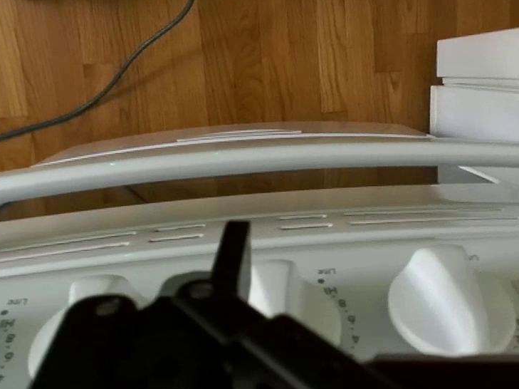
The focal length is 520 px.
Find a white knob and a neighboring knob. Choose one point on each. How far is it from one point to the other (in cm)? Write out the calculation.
White knob: pixel (450, 299), depth ≈ 20.3 cm
Neighboring knob: pixel (297, 303), depth ≈ 20.5 cm
Gap across the image ≈ 6.0 cm
Depth gap = 20.5 − 20.3 = 0.2 cm
Straight-line distance = √(gap across the image² + depth gap²) = √(6.0² + 0.2²) = 6.0 cm
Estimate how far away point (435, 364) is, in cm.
9.5
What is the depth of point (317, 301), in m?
0.217
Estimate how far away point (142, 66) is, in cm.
103.6
